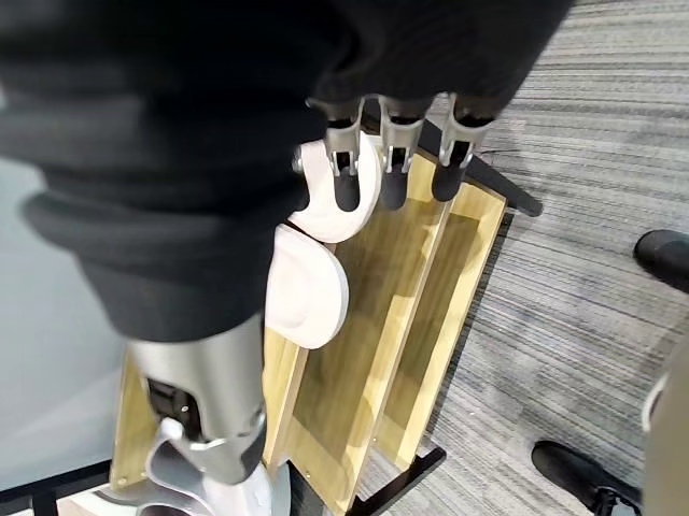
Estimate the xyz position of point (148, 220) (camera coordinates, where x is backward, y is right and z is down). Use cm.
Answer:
(-4.6, -2.5, -0.8)

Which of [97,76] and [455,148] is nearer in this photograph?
[97,76]

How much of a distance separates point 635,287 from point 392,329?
38.5 cm

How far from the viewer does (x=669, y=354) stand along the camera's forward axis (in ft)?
1.568

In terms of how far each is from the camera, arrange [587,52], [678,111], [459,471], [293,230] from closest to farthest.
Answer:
[293,230], [678,111], [587,52], [459,471]

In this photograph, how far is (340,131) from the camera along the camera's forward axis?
124mm

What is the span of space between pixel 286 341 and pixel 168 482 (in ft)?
0.688

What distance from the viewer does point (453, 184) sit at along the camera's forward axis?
0.172 metres

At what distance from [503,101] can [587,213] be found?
1.964 feet

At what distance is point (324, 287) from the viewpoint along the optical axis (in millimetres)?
277

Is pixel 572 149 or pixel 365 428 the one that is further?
pixel 572 149

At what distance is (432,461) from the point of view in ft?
2.161

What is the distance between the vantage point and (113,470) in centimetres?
45.0

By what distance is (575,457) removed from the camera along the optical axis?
535 mm

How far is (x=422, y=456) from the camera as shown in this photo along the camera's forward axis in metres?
0.706

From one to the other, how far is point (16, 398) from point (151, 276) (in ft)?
1.544

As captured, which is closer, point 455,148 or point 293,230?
point 455,148

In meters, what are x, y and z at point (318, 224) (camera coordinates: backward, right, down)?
(-0.285, -0.010, -0.044)

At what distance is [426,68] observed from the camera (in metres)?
0.061

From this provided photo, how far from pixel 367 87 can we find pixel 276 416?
0.351m

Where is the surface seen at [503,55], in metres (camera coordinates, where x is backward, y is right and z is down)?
(-0.062, 0.032, -0.040)

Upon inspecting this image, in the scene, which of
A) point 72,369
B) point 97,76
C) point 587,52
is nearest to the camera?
point 97,76

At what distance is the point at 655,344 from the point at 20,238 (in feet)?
2.643
